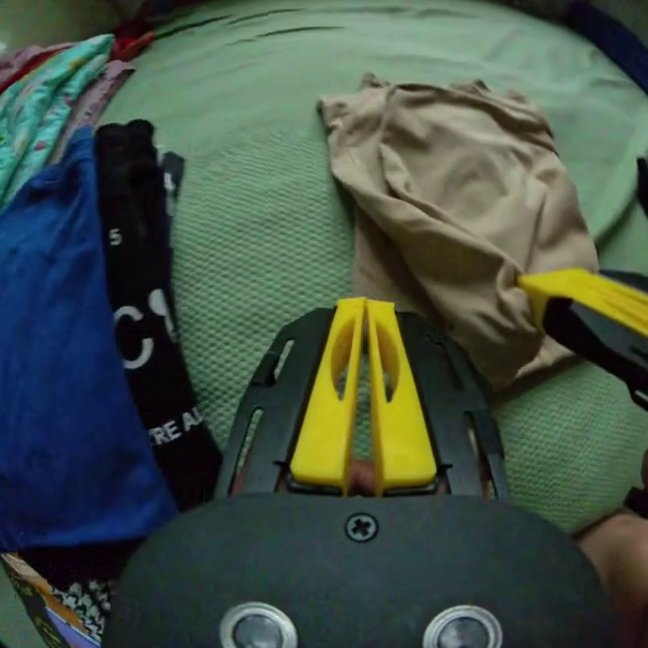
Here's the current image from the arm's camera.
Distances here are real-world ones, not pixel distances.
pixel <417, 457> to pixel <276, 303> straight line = 6.7 inches
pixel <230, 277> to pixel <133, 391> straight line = 4.5 inches
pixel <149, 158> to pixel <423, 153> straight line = 9.2 inches
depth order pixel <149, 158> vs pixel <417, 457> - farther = Pixel <149, 158>
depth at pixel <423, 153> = 8.4 inches
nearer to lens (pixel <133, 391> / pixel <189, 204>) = Pixel <133, 391>
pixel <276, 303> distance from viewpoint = 8.5 inches
